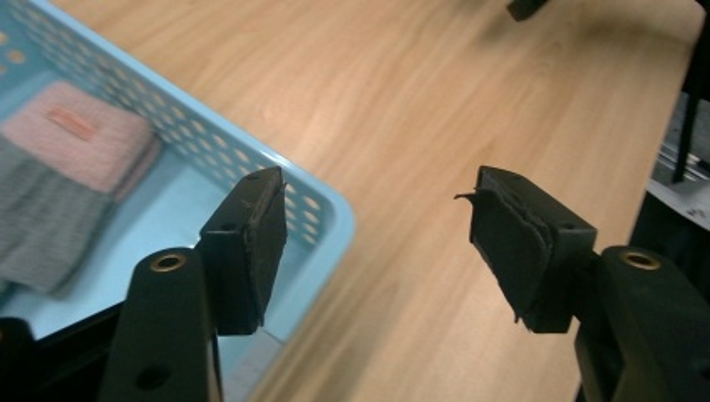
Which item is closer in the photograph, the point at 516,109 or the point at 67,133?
the point at 67,133

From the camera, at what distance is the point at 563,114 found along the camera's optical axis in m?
0.315

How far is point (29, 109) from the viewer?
0.734 ft

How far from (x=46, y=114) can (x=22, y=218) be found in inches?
2.58

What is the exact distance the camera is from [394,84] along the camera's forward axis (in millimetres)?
312

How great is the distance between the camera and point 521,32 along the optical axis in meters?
0.366

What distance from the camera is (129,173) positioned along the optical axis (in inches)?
9.04

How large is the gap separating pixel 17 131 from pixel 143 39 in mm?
133

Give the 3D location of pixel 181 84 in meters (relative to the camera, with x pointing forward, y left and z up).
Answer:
(0.288, 0.137, 0.092)

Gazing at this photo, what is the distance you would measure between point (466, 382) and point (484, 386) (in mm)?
11

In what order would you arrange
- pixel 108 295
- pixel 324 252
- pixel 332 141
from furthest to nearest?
1. pixel 332 141
2. pixel 108 295
3. pixel 324 252

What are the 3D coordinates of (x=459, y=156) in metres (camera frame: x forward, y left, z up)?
(0.283, -0.083, 0.034)

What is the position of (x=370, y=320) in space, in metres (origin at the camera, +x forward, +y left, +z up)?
(0.219, -0.011, -0.073)

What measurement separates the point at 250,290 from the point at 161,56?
29.7cm

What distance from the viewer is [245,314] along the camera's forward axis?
3.11 inches

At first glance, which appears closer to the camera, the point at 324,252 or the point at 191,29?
the point at 324,252

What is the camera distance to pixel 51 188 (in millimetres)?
212

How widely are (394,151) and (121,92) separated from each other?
0.187 meters

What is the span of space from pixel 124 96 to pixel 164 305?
0.716ft

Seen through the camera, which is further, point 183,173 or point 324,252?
point 183,173

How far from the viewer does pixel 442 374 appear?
0.687ft

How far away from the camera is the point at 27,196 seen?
20.9 cm

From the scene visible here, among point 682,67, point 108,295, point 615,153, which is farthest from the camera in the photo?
point 682,67
